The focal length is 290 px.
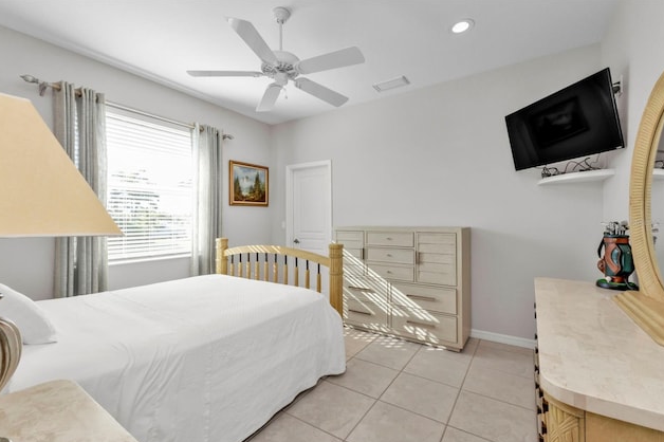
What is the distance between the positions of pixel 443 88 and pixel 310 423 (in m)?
3.36

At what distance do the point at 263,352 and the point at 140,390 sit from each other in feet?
2.10

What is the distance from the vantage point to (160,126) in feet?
10.7

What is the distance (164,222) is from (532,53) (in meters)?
4.07

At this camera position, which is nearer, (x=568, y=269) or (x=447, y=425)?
(x=447, y=425)

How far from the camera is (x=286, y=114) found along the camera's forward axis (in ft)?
14.0

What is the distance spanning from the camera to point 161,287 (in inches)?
92.5

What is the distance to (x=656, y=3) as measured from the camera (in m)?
1.42

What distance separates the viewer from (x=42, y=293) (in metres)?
2.43

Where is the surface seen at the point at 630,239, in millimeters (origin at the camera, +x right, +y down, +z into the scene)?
(1497, 93, 1488)

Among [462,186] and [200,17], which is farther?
[462,186]

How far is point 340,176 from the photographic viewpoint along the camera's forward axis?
4.02m

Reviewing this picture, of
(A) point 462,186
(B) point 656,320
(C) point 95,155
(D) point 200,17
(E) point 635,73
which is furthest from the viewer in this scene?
(A) point 462,186

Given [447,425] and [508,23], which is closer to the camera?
[447,425]

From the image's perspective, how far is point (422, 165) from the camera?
134 inches

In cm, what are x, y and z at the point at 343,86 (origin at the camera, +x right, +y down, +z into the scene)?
(13, -152, 333)

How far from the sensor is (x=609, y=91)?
6.00ft

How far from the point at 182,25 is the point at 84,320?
219cm

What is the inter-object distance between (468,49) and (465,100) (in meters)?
0.60

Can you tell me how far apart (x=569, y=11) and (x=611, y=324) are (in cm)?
228

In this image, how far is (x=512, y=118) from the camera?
2.64 m

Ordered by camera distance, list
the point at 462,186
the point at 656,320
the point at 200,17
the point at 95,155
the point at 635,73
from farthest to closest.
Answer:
the point at 462,186, the point at 95,155, the point at 200,17, the point at 635,73, the point at 656,320

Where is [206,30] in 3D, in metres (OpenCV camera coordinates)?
(-1.00, -1.53, 2.36)
